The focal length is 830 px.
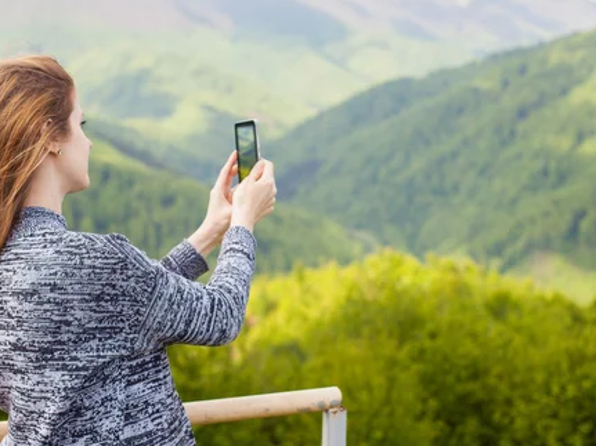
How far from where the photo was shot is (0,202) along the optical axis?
1.25 m

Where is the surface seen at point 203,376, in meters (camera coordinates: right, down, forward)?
(-1.84, 3.00, 16.16)

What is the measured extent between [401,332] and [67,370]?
30.0 meters

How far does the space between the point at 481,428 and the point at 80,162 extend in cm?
2429

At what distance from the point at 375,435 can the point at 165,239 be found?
55.7m

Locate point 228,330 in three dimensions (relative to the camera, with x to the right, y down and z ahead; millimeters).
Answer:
(-110, 171, 1316)

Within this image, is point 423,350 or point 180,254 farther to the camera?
point 423,350

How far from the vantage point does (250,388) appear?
719 inches

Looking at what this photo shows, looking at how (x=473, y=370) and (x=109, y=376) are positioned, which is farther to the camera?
(x=473, y=370)

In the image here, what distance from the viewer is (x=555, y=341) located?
87.8 ft

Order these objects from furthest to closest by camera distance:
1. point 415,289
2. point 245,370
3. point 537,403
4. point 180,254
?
point 415,289 → point 537,403 → point 245,370 → point 180,254

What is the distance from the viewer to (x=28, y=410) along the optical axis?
4.18 feet

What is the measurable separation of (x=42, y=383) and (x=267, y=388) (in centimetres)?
2008

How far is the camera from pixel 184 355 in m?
15.9

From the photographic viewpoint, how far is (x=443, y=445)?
78.0 ft

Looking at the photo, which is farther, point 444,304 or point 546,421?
point 444,304

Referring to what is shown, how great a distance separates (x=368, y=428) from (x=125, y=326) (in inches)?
692

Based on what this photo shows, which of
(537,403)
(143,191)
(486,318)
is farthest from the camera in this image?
(143,191)

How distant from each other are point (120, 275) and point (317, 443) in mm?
15595

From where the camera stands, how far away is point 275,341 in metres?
43.6

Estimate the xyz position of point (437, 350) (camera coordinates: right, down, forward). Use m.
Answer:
(4.32, 3.94, 25.93)

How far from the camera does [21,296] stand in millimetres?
1233

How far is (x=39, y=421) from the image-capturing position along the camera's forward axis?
1.26 m
